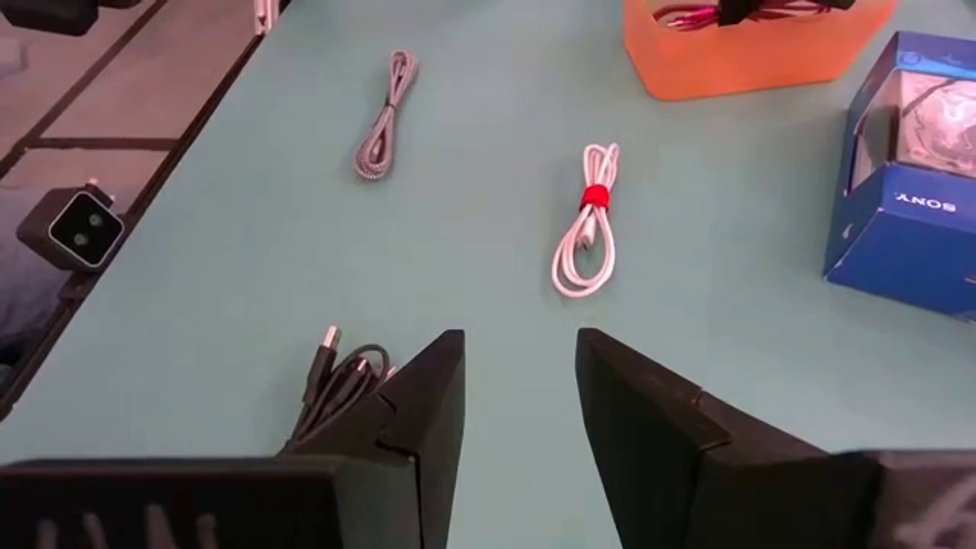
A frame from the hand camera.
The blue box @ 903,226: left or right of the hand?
right
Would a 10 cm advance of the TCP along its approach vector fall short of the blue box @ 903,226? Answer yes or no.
yes
